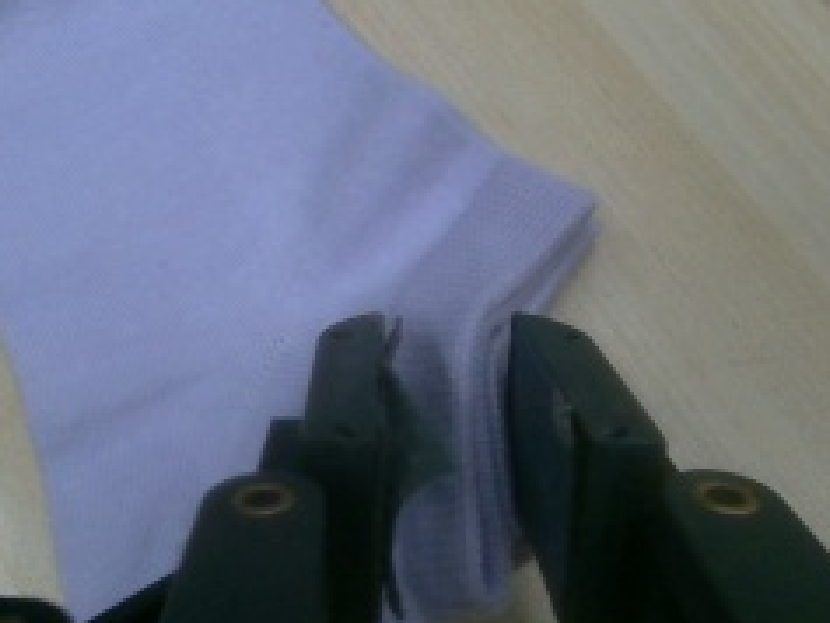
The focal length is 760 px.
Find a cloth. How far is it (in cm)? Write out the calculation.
Pixel: (201, 187)
Endpoints: (1, 337), (465, 121)
Apparent size = √((465 − 1)² + (337 − 121)²) = 512 px
Real size ≈ 8.2 cm
Depth = focal length × real size / apparent size = 760 × 8.2 / 512 = 12.2 cm
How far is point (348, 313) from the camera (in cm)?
10.5
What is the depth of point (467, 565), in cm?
9.0
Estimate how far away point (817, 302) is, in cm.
12.6
